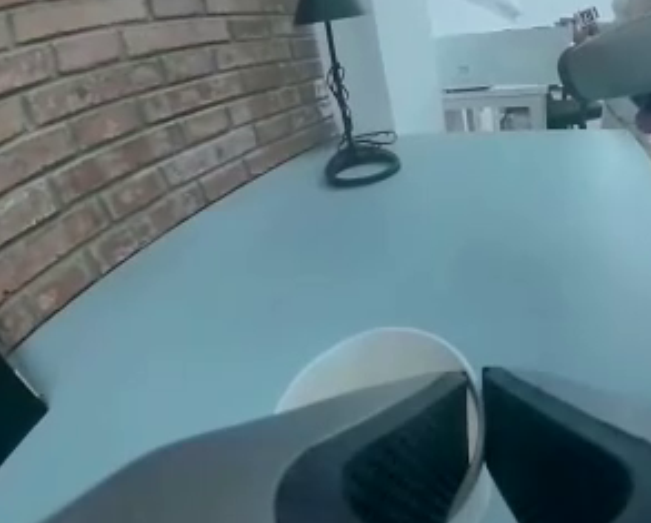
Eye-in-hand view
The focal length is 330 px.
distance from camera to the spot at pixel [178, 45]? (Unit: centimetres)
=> 58.3 cm
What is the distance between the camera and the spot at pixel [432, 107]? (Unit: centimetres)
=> 104.6 cm
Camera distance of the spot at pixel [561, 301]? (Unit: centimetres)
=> 23.3 cm
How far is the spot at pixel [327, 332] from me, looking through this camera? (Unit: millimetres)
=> 310 mm
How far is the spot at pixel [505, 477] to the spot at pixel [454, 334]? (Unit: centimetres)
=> 17.4 cm
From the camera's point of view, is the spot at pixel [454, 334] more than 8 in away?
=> Yes
